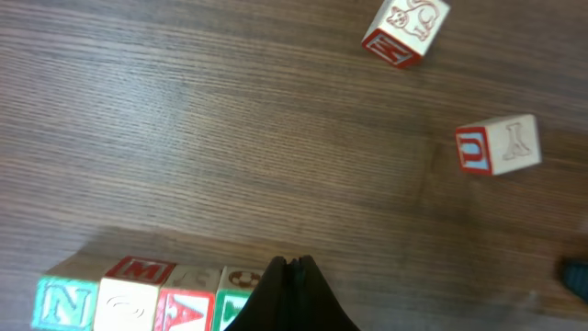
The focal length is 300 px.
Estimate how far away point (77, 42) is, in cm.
17.0
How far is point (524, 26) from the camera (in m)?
0.195
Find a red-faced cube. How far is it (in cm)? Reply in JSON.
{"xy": [499, 150], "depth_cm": 17.0}
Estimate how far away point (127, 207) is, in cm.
18.1
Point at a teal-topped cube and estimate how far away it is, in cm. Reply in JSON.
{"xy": [66, 298], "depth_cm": 15.3}
